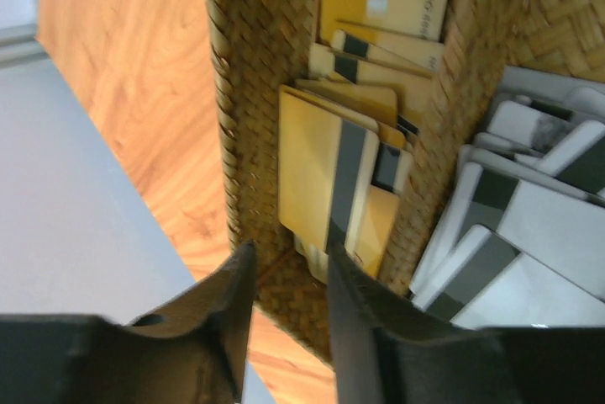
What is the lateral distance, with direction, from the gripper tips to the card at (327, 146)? right: 1.6 centimetres
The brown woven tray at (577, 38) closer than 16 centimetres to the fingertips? yes
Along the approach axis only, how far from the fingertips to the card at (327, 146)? 4.7 centimetres
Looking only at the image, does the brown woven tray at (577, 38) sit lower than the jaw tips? no
